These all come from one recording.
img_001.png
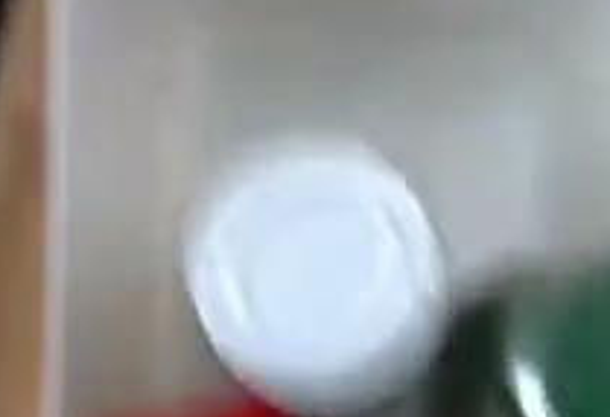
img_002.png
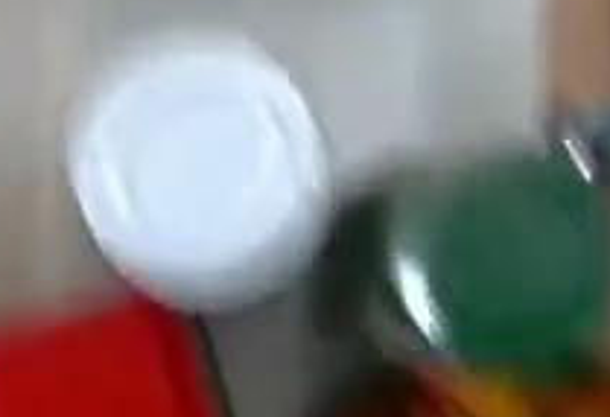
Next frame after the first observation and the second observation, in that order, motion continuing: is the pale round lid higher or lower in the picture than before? higher
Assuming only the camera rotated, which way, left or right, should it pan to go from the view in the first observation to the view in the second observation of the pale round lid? right
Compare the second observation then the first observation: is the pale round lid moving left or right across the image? right
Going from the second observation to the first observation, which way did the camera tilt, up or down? up
